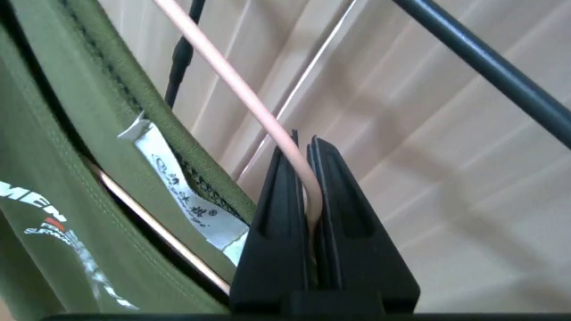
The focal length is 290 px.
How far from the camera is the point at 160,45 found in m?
0.804

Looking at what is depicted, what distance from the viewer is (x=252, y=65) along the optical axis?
0.707 metres

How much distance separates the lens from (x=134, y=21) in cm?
81.9

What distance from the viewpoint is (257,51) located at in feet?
2.261
